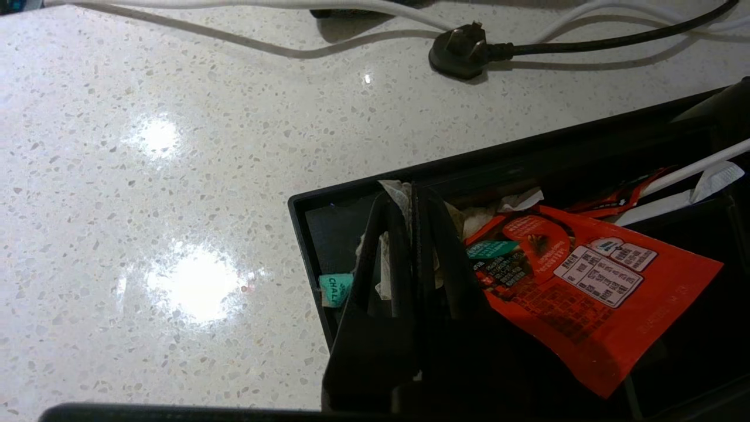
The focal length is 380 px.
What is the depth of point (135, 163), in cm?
21.6
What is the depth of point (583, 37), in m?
0.297
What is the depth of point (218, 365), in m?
0.196
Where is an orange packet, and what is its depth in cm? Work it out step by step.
Pixel: (592, 285)
Endpoints: (520, 212), (663, 332)
Span in the image = sqrt((663 - 520)^2 + (332 - 212)^2) = 187 px
Physical span ≈ 6.7 cm
Depth = focal length * physical span / span in the image = 380 * 6.7 / 187 = 13.6 cm
